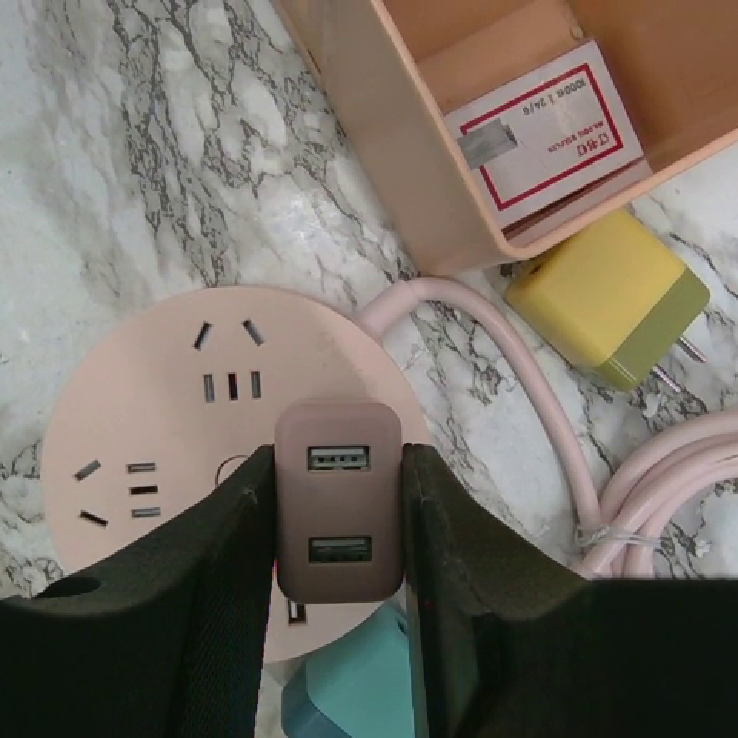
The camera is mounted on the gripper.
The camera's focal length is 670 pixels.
Prompt: If the gripper's fingertips are the origin and the axes are the camera's (x forward, y right, z down), what are the round pink power strip's coordinates in cm?
Response: [3.1, -4.7, -1.3]

Prompt: what's the x/y/z offset of the yellow plug from the fingertips in cm? camera axes: x forward, y right, z down
Response: [4.3, 7.6, -4.1]

